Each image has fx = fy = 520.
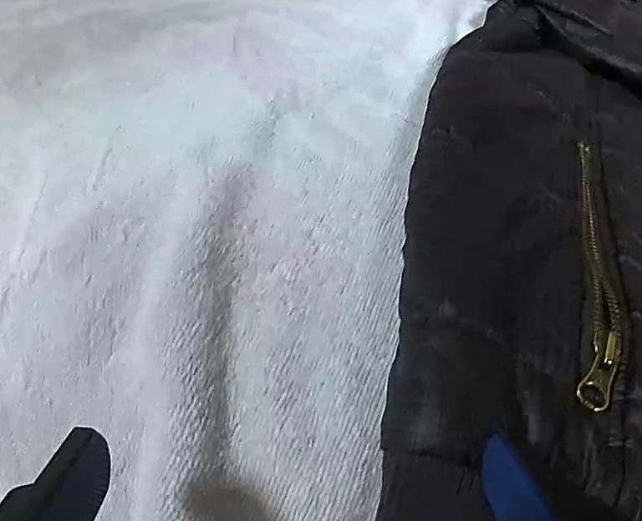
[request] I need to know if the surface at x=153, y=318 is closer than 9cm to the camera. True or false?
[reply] false
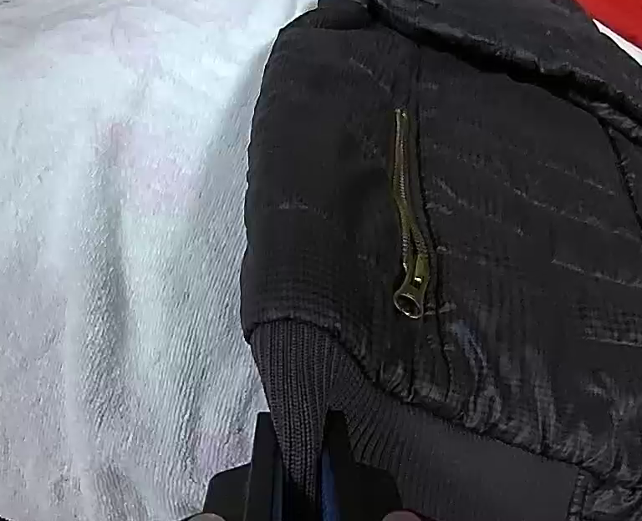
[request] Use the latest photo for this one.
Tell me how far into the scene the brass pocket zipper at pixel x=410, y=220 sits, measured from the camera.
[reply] 21.9cm
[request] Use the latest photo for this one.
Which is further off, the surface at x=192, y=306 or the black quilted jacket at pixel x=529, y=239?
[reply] the black quilted jacket at pixel x=529, y=239
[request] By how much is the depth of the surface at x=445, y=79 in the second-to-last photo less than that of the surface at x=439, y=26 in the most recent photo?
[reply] 11.0cm
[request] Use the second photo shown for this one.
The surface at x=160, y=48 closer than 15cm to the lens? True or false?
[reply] false
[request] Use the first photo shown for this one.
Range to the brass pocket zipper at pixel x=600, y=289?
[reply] 16.6cm
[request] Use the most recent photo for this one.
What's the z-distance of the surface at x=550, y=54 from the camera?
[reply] 33.4cm
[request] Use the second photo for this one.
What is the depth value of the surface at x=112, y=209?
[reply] 20.2cm
